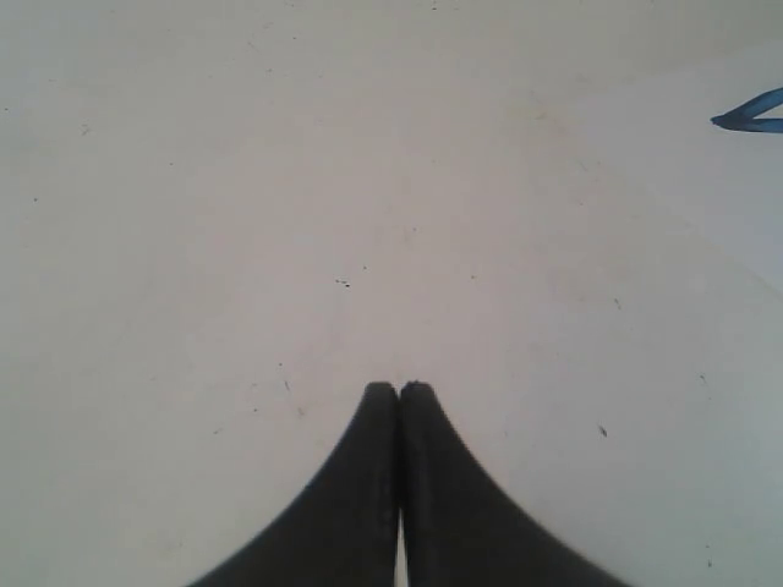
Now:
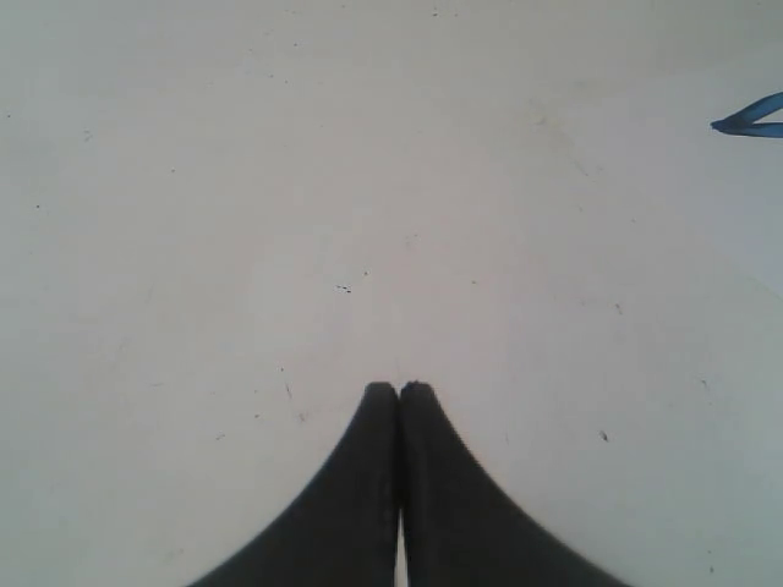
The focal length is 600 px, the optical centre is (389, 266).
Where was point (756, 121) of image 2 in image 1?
[757, 117]
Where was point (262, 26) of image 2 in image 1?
[260, 20]
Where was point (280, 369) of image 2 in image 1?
[278, 365]
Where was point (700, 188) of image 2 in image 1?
[699, 184]
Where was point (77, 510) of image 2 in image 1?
[74, 505]
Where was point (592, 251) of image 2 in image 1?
[591, 247]
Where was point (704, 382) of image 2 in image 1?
[702, 378]
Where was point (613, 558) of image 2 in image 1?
[611, 554]
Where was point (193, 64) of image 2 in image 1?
[191, 58]
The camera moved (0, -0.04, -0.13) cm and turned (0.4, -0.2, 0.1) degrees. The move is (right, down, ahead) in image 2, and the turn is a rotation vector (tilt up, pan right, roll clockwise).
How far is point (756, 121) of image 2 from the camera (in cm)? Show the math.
Same point in image 1: (757, 117)
Lens distortion: small
Corrected for the turn = (757, 117) rotated by (-0.4, 0.2, -0.1) degrees = (759, 120)
Disparity in x = 759 - 756 = 3 px, too small to triangulate
Estimated depth ≈ 42.9 cm
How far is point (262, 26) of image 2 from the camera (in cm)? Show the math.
Same point in image 1: (260, 20)
Lens distortion: small
Corrected for the turn = (260, 20) rotated by (-0.4, 0.2, -0.1) degrees = (262, 25)
Disparity in y = 25 - 26 = -1 px, too small to triangulate
Estimated depth ≈ 57.7 cm
